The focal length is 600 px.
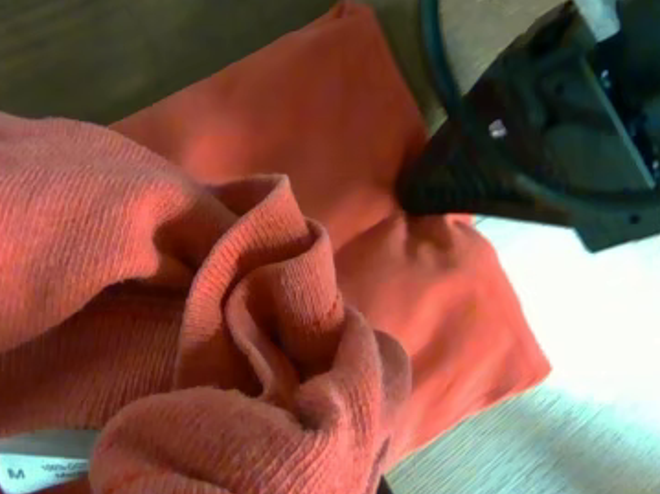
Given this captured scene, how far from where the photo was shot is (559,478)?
12.34 inches

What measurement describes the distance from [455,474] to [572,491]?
7.3 centimetres

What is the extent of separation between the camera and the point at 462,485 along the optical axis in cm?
29.2

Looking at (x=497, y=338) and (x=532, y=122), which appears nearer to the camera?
(x=532, y=122)

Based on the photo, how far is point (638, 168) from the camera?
0.175 metres

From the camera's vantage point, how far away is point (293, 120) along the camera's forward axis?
0.250 metres

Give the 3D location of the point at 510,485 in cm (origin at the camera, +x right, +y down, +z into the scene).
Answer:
(8.9, 11.8, 30.2)

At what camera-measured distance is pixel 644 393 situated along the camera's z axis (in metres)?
0.333

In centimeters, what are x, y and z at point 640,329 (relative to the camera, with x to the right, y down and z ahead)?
(16.8, 4.5, 33.1)

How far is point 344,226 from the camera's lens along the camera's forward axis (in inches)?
10.16

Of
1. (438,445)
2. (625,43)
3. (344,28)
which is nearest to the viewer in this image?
(625,43)

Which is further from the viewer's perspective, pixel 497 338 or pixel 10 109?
pixel 497 338

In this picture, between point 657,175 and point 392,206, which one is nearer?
point 657,175

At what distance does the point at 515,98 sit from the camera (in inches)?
7.42

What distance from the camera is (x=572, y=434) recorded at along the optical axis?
1.036 ft

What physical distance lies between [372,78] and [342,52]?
0.057ft

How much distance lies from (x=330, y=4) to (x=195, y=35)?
0.063 m

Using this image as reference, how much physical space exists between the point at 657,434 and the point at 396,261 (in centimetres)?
19.6

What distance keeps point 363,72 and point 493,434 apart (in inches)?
7.26

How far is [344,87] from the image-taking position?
0.844 ft

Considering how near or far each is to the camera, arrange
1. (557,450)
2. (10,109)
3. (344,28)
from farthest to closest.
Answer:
1. (557,450)
2. (344,28)
3. (10,109)

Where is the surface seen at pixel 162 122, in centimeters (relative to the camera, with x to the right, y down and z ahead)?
(-6.4, -4.8, 22.4)

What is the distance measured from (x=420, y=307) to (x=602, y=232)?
0.083 m
